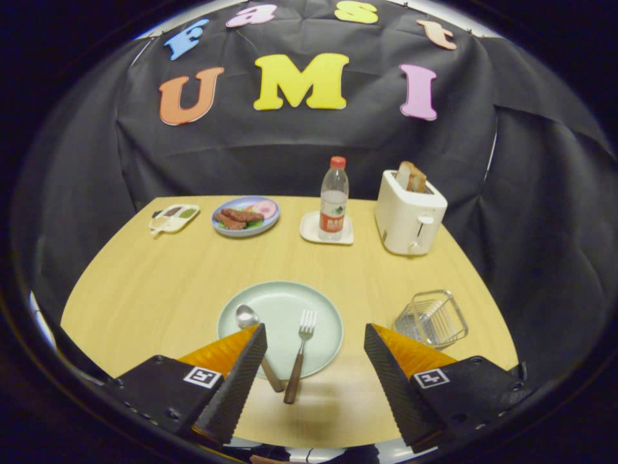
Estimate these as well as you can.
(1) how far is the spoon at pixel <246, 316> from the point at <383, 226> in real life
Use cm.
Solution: Approximately 40.3 cm
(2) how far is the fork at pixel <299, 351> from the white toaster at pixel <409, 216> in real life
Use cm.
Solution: Approximately 36.3 cm
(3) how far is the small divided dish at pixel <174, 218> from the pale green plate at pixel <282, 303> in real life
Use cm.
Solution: Approximately 49.8 cm
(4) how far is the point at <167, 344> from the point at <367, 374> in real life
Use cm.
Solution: Approximately 33.7 cm
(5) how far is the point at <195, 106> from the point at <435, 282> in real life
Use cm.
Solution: Approximately 107.1 cm
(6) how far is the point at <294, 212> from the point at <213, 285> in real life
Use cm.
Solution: Approximately 37.0 cm
